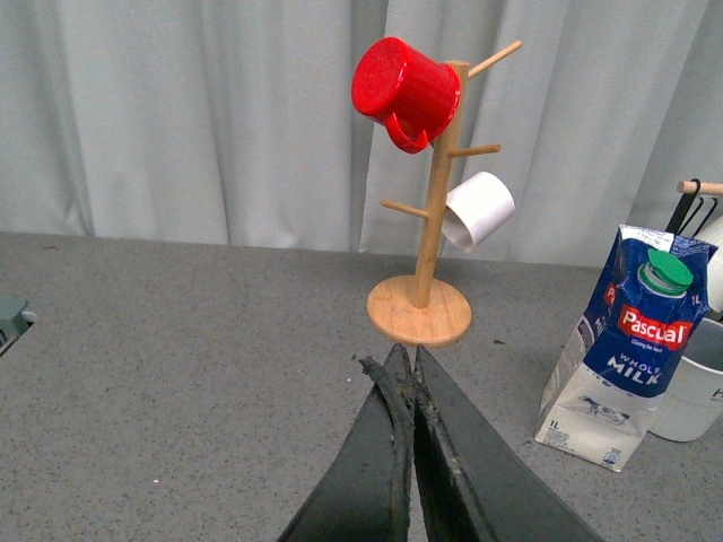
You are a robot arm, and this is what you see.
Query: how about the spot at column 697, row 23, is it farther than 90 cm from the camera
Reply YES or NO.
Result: NO
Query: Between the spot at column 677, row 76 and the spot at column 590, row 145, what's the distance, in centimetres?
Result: Best guess: 12 cm.
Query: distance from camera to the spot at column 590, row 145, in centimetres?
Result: It's 59 cm away.
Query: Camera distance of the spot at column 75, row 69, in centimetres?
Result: Somewhere near 55 cm.
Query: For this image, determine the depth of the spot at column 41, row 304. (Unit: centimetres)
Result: Around 54 cm.
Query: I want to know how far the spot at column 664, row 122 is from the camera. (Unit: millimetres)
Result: Roughly 595 mm.
